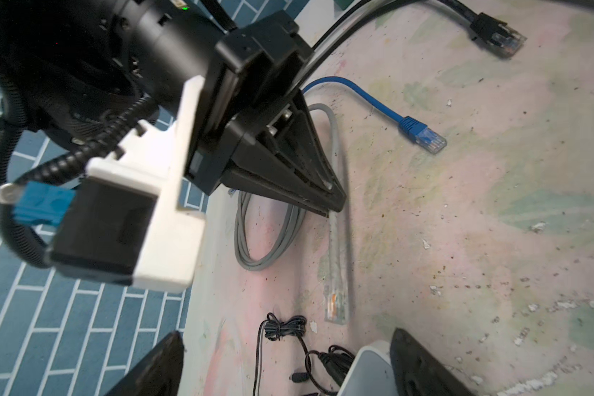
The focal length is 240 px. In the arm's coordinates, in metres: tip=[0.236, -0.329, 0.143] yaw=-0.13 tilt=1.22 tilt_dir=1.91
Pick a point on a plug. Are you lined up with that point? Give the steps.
Plug: at (492, 30)
Going straight down, the gripper lands at: (433, 343)
Offset right in the image: about 0.110 m
Offset up in the image: about 0.194 m
Image right, in the arm's axes = (cos(yaw), sin(yaw)) = (cos(-0.13), sin(-0.13)) = (0.992, -0.130)
Image up, in the arm's axes = (-sin(yaw), cos(yaw)) = (0.130, 0.992)
Move = offset right * image right + offset up * image up = 0.110 * (0.992, -0.130) + 0.194 * (0.130, 0.992) = (0.134, 0.178) m
New position = tip + move = (0.236, -0.329) + (0.134, 0.178) = (0.370, -0.151) m
Distance to move = sqrt(0.134^2 + 0.178^2) = 0.223 m
Lined up (within 0.02 m)? 0.223 >= 0.02, so no
